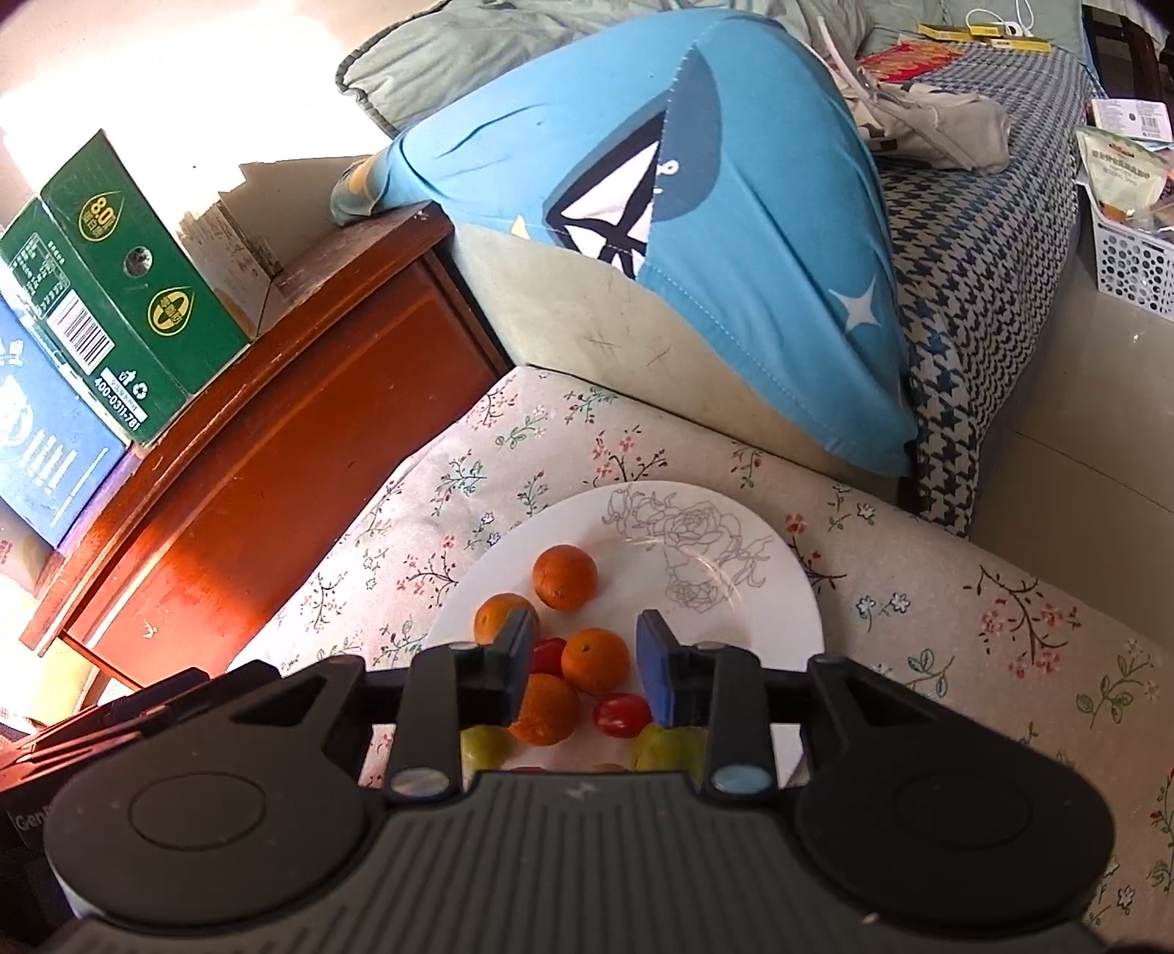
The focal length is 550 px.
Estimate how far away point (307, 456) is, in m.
0.38
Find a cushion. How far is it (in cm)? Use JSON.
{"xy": [661, 221], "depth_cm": 20.2}
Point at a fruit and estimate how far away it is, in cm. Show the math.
Location: (566, 577)
Edge pixels: (540, 553), (589, 602)
Span in pixels = sqrt((589 - 540)^2 + (602 - 553)^2) = 69 px
Real span ≈ 3.3 cm
Depth = focal length * real span / span in pixels = 550 * 3.3 / 69 = 26.3 cm
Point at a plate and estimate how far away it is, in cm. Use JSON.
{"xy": [778, 588], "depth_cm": 21.6}
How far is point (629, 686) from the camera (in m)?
0.23
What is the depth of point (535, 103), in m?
0.20
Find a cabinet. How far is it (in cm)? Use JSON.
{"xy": [294, 456], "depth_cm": 37.3}
